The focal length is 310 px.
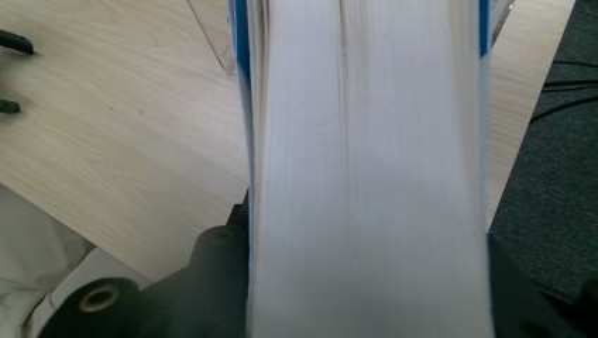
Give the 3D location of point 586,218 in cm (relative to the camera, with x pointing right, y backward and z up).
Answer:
(82.5, -87.5, -14.5)

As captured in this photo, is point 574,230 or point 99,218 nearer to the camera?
point 99,218

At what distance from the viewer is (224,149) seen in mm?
343

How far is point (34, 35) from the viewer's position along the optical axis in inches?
16.43

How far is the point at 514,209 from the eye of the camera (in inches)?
35.57

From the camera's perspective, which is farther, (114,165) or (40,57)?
(40,57)

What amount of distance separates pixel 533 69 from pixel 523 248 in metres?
0.751

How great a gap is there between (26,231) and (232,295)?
534 millimetres

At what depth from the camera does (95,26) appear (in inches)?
16.20

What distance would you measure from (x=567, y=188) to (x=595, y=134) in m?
0.198

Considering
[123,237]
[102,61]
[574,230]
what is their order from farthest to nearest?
[574,230] > [102,61] > [123,237]

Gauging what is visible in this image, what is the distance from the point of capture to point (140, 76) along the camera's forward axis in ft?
1.250

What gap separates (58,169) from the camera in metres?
0.359

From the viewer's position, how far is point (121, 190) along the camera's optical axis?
34.2 cm

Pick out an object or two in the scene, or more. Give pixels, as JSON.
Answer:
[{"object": "pages", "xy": [367, 169]}]

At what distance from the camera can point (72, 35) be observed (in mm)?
411

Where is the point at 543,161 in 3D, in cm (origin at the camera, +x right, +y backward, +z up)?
(74.9, -92.8, 2.2)

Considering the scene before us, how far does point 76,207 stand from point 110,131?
0.095m
